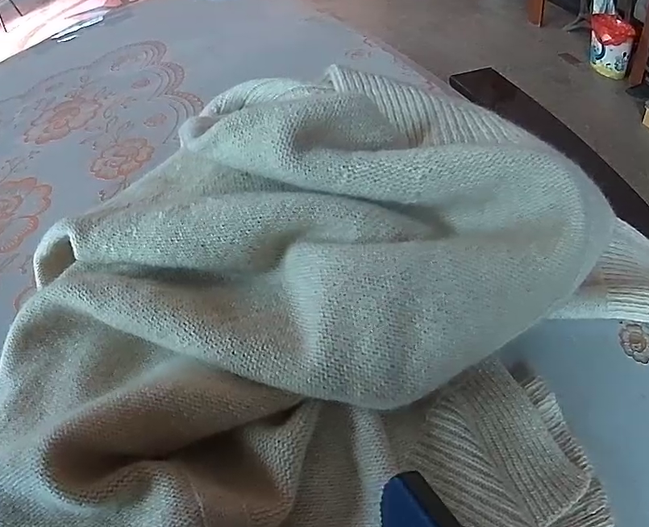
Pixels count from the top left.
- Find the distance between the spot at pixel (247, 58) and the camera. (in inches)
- about 19.0 inches
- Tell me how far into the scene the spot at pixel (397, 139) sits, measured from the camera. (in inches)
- about 9.5 inches
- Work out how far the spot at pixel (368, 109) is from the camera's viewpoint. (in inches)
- about 9.1 inches
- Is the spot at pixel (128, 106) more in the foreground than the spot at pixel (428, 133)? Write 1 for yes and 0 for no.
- 0
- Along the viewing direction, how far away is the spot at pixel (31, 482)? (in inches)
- about 6.0 inches
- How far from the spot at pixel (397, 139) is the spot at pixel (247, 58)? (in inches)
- about 11.9 inches
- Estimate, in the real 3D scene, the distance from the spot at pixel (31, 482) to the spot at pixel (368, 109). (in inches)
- about 8.7 inches
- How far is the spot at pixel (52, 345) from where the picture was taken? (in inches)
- about 8.6 inches
